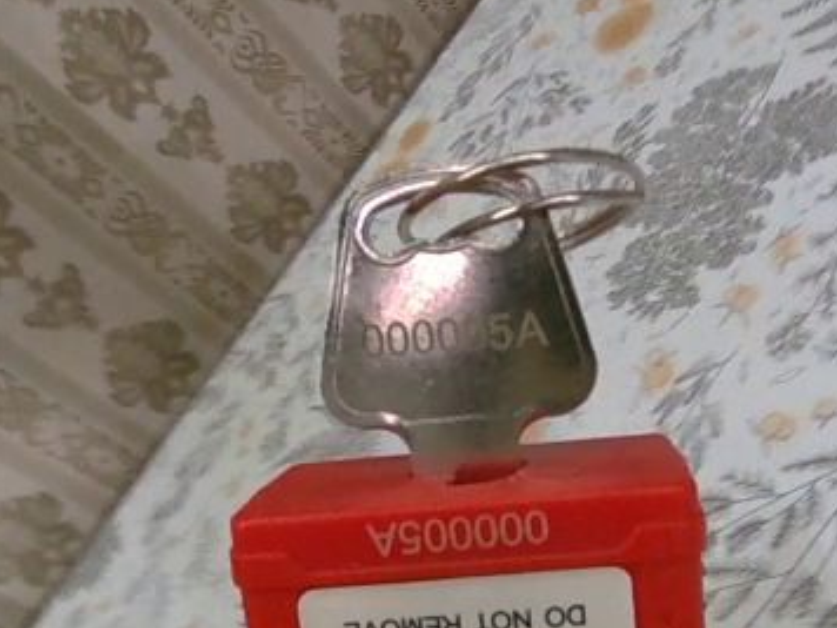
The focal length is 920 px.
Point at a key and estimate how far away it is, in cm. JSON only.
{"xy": [457, 344], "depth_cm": 8.4}
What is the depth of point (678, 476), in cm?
7.3
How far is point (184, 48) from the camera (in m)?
0.596
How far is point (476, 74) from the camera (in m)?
0.628
